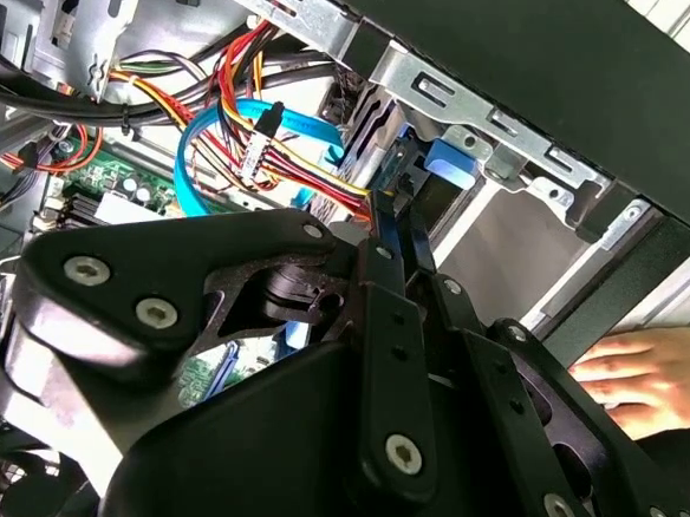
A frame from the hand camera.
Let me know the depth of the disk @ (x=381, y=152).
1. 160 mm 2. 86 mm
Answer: 1.
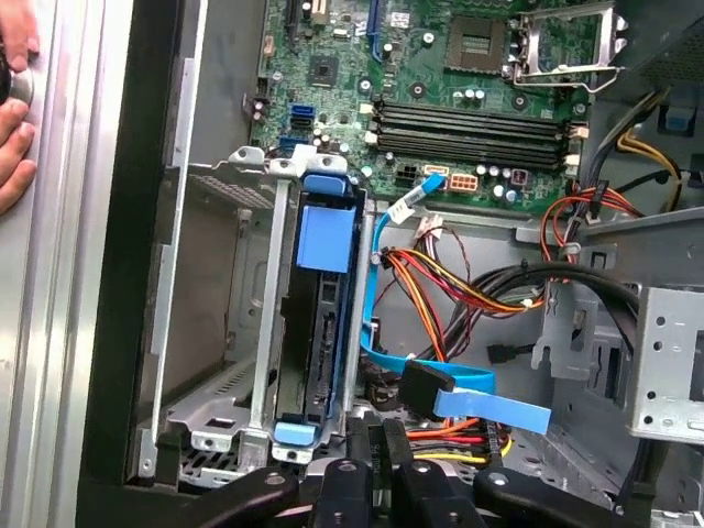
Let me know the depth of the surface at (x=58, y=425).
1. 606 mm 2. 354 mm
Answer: 2.
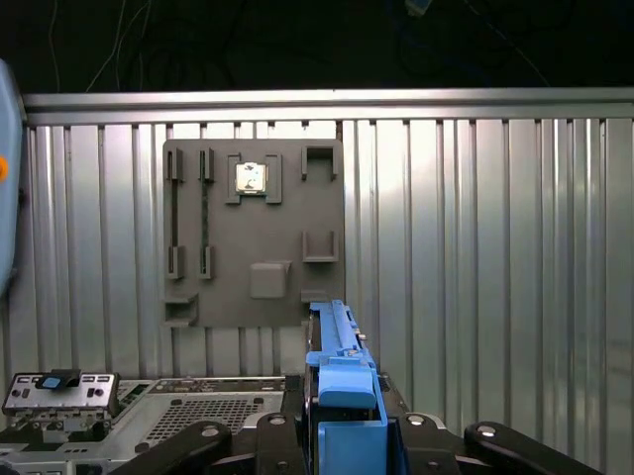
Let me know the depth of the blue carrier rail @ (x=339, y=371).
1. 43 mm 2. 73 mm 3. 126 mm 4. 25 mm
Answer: 3.
